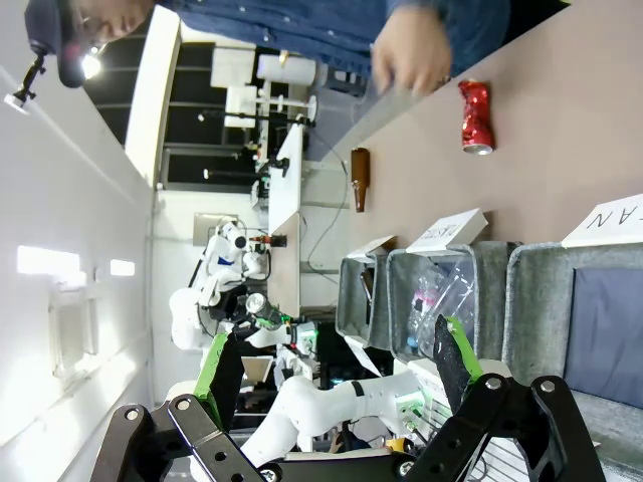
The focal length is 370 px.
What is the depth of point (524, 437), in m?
0.086
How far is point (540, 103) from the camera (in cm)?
44.8
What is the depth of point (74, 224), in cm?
259.6
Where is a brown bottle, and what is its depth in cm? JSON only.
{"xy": [360, 156], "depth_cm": 106.3}
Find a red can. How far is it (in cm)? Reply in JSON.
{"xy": [478, 141], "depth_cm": 54.7}
